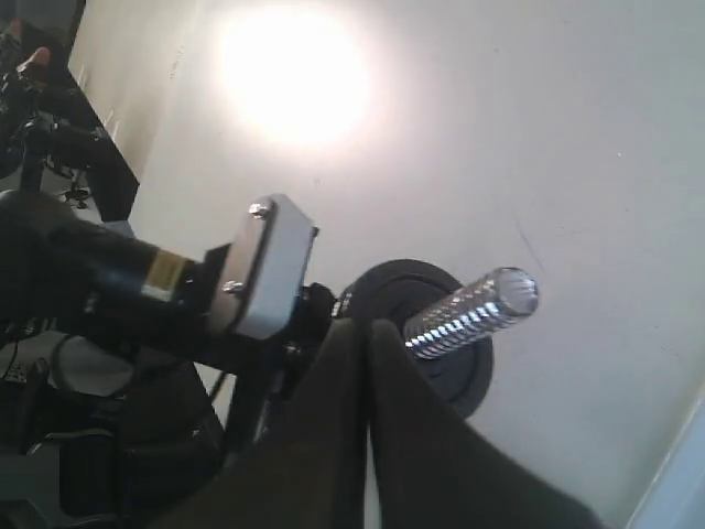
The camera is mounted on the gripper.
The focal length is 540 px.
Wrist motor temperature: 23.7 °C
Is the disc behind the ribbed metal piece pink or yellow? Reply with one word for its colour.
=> Black
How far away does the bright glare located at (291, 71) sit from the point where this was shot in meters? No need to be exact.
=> From where the picture was taken, the bright glare located at (291, 71) is about 0.60 metres away.
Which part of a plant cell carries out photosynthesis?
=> The chloroplast
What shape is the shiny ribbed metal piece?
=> It is a cylinder.
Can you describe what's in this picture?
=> A shiny ribbed metal cylinder sticks out in front of a dark round disc, with dark mechanical equipment on the left and a pale surface behind that reflects a bright light.
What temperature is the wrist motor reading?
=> The wrist motor is reading 23.7 °C.
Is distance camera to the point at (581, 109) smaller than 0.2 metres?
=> no
